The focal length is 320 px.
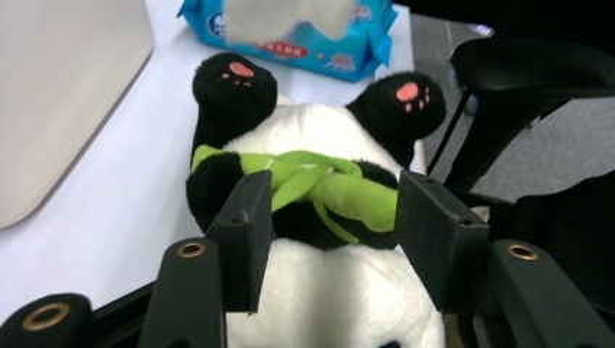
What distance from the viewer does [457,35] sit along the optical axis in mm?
1591

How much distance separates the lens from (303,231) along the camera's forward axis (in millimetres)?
159

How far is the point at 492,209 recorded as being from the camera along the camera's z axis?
0.45 metres

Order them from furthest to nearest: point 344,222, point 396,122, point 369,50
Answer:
point 369,50 → point 396,122 → point 344,222

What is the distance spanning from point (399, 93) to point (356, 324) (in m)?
0.13

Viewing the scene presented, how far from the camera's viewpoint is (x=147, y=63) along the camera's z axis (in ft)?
1.10

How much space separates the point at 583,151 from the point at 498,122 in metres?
1.21

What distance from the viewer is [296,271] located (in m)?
0.14

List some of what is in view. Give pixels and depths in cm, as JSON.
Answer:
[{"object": "black chair", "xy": [537, 65], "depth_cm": 36.9}, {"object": "panda", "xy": [327, 123], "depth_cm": 18.4}, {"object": "sprig", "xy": [334, 208], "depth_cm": 14.5}]

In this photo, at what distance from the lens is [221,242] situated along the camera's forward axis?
2.82 inches

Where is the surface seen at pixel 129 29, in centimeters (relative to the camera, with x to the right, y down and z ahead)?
(-16.4, -13.3, 28.8)

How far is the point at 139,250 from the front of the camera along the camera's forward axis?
0.24 m

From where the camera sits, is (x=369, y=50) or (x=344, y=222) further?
(x=369, y=50)

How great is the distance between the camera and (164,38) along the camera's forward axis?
35.7 centimetres

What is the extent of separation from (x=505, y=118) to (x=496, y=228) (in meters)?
0.15

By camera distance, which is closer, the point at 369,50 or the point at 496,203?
the point at 369,50

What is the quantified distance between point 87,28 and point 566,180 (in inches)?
59.66

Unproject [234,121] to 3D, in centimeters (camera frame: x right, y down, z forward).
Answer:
(-4.1, -3.0, 17.5)
